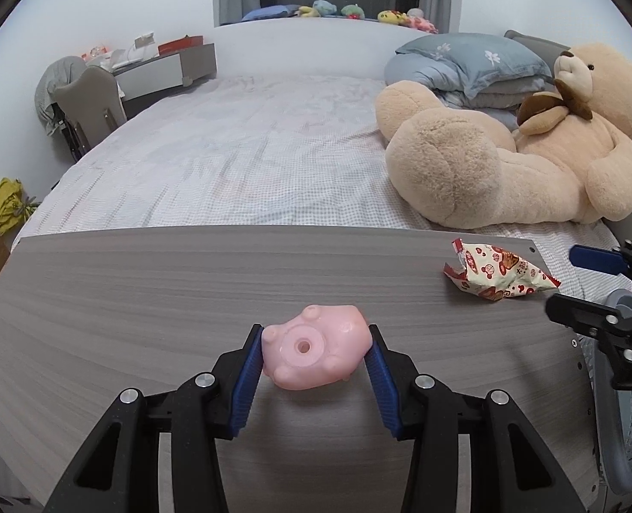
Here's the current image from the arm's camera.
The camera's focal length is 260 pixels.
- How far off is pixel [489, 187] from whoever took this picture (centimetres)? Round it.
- I'd estimate 29 centimetres.
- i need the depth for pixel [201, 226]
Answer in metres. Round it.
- Depth: 0.24 metres.
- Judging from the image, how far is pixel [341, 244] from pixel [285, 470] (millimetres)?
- The distance is about 176 millimetres.
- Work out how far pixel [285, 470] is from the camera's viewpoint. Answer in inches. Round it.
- That's 4 inches.
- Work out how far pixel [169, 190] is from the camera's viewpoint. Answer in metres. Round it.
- About 0.45 metres.
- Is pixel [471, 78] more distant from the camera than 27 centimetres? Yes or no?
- Yes.
